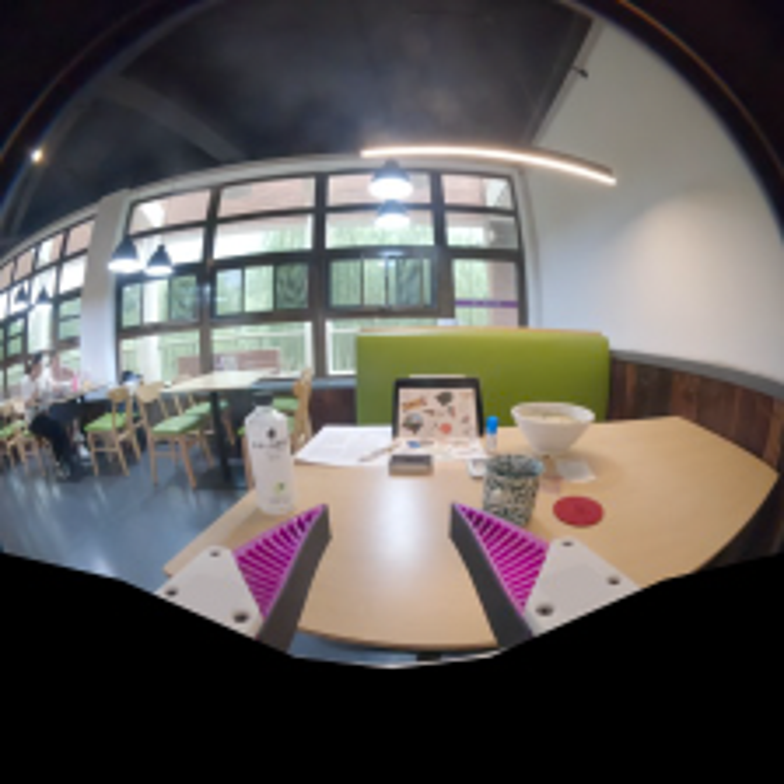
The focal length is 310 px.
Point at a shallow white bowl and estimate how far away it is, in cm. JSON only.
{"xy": [551, 428], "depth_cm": 57.6}
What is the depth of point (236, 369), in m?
3.047
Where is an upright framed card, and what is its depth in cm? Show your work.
Pixel: (439, 414)
Edge pixels: (393, 409), (481, 409)
Apparent size = 481 − 393 = 88 px
Actual size ≈ 24.7 cm
Distance = focal length × actual size ÷ apparent size = 310 × 24.7 ÷ 88 = 87.0 cm
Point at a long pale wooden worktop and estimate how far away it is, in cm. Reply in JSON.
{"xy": [386, 579], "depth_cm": 31.0}
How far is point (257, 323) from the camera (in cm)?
300.5
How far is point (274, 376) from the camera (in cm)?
299.3
